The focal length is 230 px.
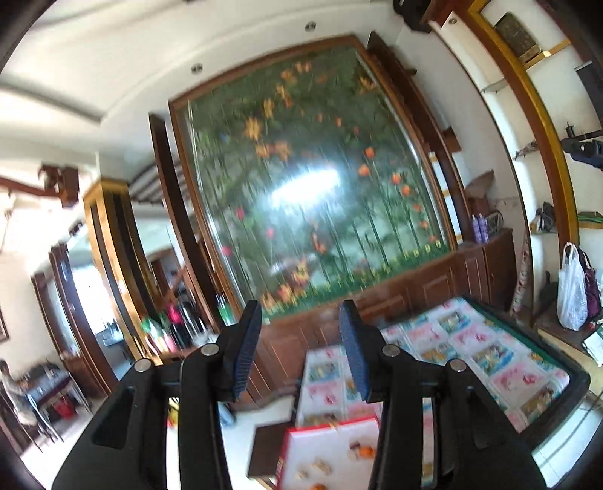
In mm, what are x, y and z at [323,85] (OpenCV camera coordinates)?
(201, -1321, 1539)

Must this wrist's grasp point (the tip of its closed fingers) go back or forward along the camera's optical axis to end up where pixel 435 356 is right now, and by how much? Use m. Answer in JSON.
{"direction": "forward", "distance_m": 0.494}

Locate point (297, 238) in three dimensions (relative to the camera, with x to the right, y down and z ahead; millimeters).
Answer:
(-9, -76, 1654)

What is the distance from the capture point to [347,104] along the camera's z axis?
154.7 cm

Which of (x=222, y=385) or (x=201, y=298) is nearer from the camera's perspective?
(x=222, y=385)

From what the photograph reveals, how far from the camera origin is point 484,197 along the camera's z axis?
144.0cm

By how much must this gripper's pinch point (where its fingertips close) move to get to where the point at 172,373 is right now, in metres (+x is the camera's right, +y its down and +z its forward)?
(-0.046, 0.011, -0.064)

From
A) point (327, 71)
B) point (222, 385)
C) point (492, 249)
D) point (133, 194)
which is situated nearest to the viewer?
point (222, 385)

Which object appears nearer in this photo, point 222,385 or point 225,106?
point 222,385

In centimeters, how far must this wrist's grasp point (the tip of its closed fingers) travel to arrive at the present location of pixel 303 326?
157.3

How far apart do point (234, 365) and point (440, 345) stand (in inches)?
33.66

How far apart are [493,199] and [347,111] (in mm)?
1427

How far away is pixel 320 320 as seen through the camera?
1.600 meters

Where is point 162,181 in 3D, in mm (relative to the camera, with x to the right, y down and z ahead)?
(-1122, -554, 1618)

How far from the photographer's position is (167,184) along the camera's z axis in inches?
64.50

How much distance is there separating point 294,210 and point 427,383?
1609 millimetres

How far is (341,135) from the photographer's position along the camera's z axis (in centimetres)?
157.4

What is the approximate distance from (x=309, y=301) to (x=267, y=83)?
180.0 centimetres

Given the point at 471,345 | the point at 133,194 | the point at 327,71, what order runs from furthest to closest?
the point at 133,194
the point at 327,71
the point at 471,345

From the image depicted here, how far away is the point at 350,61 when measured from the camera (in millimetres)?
1493

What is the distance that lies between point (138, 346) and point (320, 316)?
1.672m

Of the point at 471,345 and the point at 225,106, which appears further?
the point at 225,106

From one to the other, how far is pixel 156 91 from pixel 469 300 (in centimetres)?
261.3

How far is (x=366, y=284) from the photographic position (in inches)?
63.99

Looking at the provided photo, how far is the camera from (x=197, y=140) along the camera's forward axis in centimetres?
163.5

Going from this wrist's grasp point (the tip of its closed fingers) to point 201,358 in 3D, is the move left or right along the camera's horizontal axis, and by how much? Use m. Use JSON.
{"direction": "left", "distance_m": 0.034}

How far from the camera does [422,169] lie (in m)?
1.555
